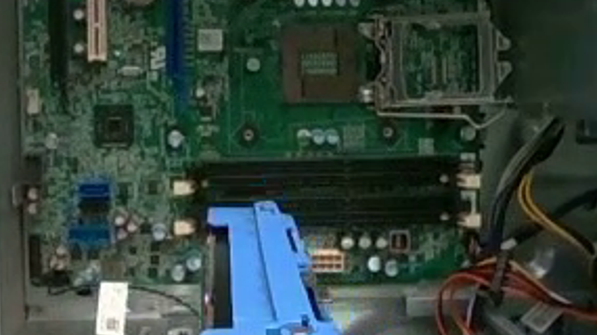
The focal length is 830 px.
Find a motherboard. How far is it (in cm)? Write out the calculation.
Location: (246, 36)
Edges: (21, 62), (495, 55)
Apparent size = sqrt((495 - 21)^2 + (62 - 55)^2) = 474 px
Real size ≈ 24.5 cm
Depth = focal length * real size / apparent size = 830 * 24.5 / 474 = 42.9 cm
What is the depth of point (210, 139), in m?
0.443
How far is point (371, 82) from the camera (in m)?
0.442
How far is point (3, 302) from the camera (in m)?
0.397
